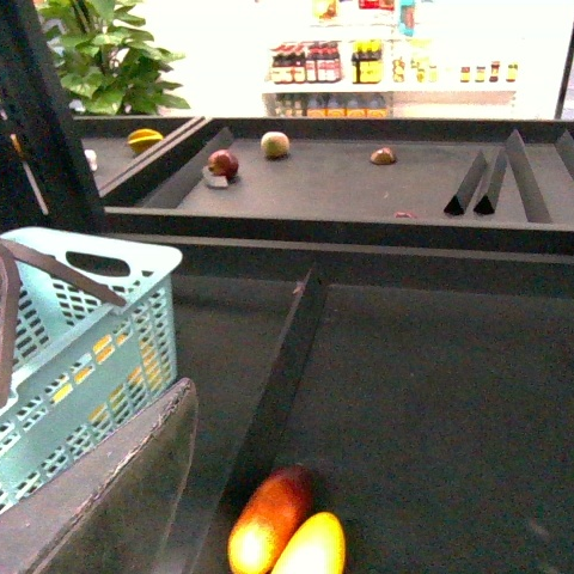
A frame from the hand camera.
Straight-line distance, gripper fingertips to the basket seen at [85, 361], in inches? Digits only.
17.6

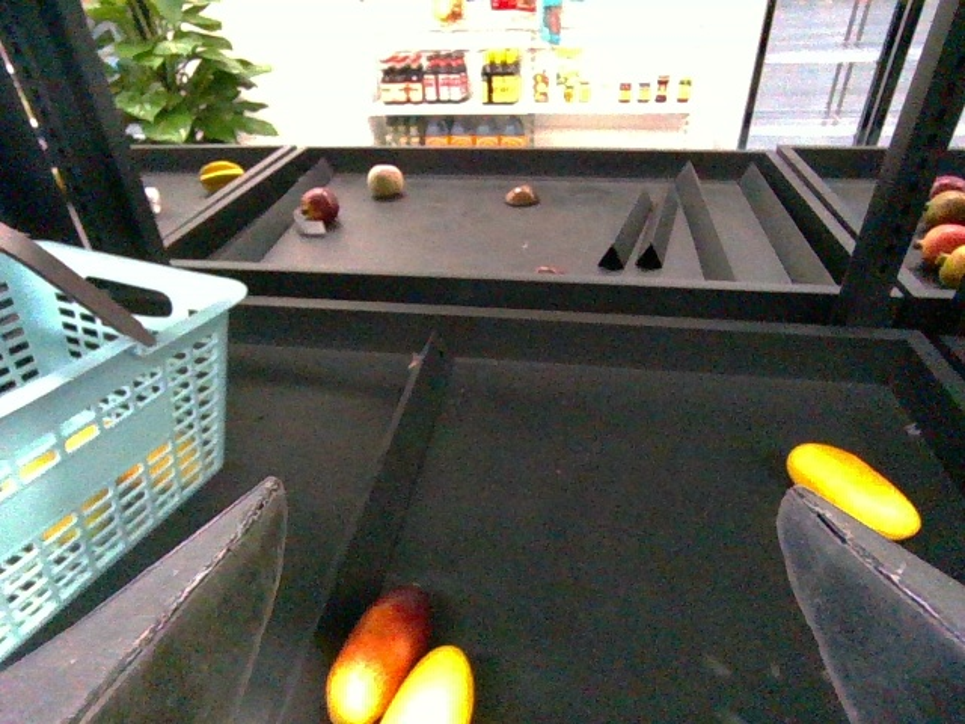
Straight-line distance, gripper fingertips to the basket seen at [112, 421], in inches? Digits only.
16.6

